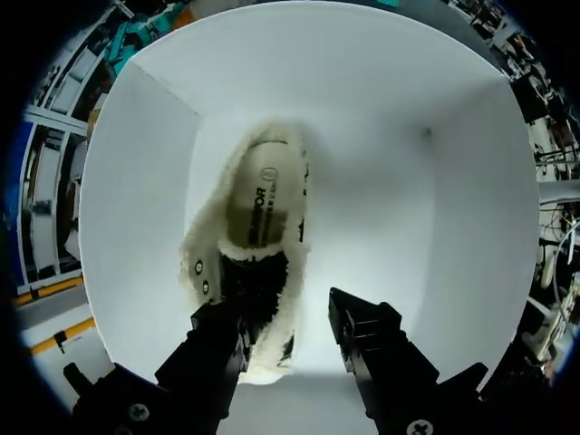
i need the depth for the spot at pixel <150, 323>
approximately 5.5 in
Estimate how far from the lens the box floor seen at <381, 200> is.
approximately 7.3 in
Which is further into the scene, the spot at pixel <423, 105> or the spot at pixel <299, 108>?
the spot at pixel <299, 108>
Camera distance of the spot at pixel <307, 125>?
approximately 7.2 in
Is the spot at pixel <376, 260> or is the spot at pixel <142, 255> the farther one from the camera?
the spot at pixel <376, 260>
